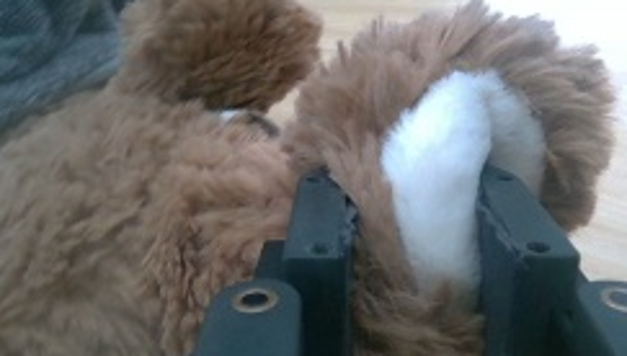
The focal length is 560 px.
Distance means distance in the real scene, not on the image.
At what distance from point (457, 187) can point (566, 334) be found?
0.029 m

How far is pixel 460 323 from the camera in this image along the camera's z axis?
8.8 centimetres

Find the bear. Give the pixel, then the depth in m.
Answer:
[109,243], 0.127 m

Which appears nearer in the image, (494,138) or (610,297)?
(610,297)

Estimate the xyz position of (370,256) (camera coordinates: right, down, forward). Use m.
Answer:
(0.009, 0.013, 0.090)

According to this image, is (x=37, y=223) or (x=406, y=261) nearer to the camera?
(x=406, y=261)

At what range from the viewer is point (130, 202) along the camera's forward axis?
0.130 meters

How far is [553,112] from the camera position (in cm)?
10.0

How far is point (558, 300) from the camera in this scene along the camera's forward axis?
74 millimetres

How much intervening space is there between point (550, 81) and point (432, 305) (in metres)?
0.046

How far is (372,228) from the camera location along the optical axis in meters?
0.091

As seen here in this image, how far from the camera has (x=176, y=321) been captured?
111mm

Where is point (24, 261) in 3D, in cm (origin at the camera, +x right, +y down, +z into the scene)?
(-6.1, 1.8, 12.3)

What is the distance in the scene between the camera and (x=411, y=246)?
0.090m

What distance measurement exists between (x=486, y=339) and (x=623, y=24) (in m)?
0.365

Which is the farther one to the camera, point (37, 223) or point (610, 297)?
point (37, 223)

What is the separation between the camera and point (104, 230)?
0.416ft

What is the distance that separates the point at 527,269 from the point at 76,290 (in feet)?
0.307
